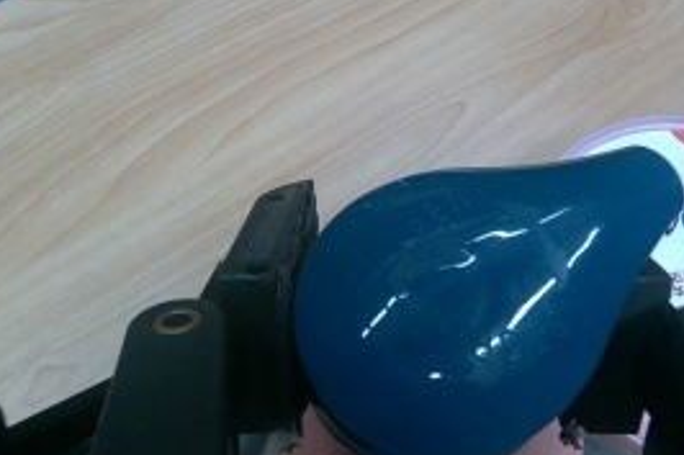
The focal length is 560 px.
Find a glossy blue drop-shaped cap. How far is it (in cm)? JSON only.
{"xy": [469, 276], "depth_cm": 7.4}
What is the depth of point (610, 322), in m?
0.078
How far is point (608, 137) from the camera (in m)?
0.159
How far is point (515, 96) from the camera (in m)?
0.253
